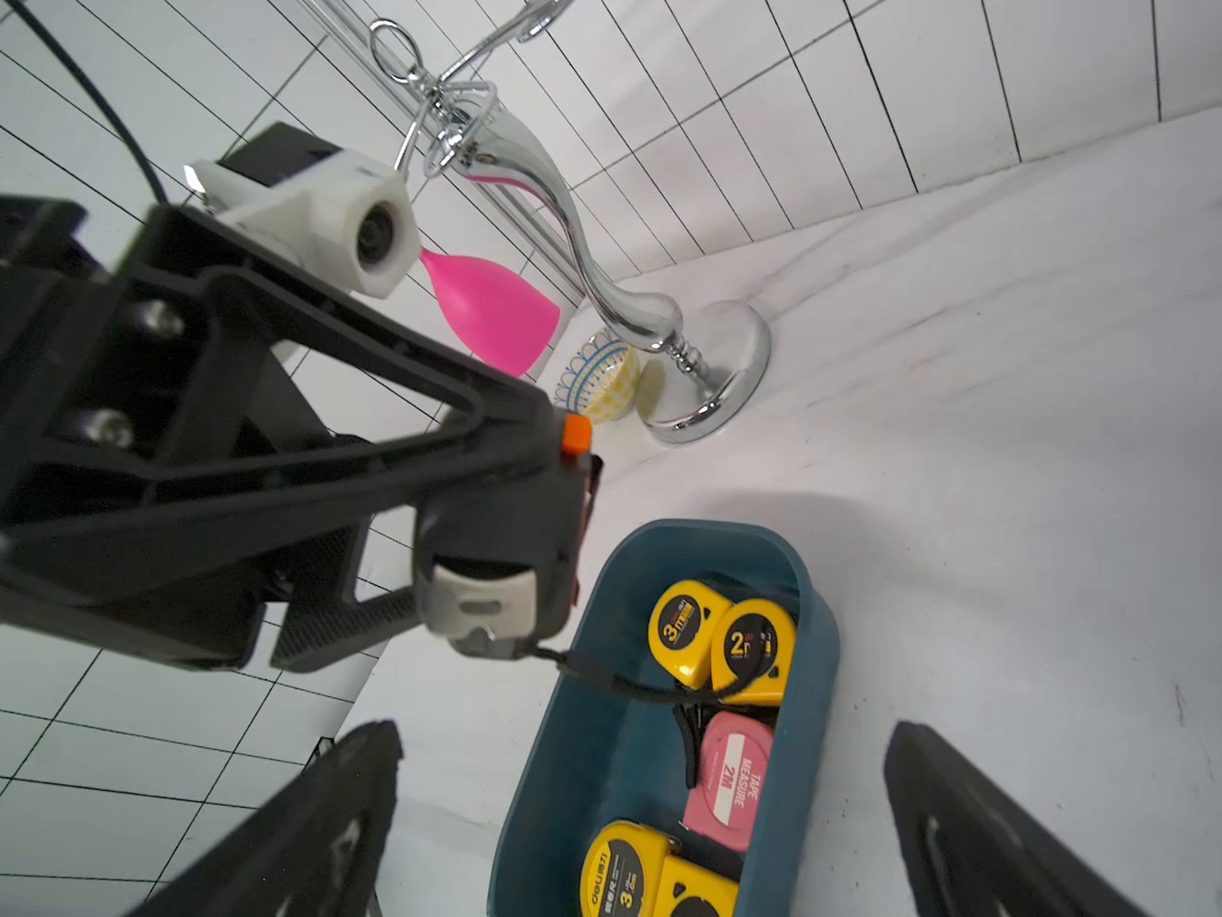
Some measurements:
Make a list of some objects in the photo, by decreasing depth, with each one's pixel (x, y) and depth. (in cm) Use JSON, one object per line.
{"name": "blue plastic bin", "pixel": [597, 758], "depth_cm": 35.0}
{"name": "yellow tape measure", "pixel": [681, 630], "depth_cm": 34.0}
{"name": "yellow tape measure", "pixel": [750, 628], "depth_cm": 30.7}
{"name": "pink tape measure", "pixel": [736, 749], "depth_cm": 28.1}

